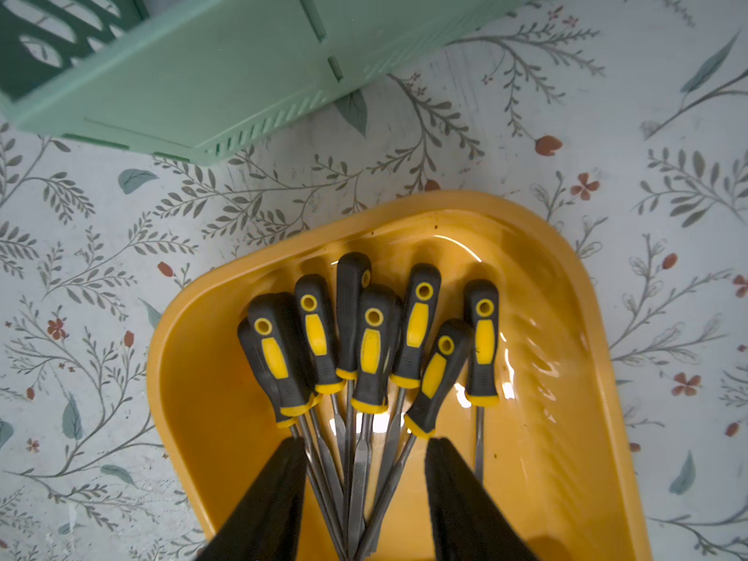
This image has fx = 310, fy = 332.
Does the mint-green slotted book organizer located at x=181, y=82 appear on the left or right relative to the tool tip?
left
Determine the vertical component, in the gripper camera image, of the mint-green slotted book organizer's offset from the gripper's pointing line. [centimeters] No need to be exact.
up by 9 centimeters
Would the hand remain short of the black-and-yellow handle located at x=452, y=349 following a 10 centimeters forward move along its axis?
no
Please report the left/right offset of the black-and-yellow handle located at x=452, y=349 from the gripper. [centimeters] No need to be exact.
right by 4 centimeters
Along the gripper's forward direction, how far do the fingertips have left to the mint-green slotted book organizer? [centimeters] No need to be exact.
5 centimeters
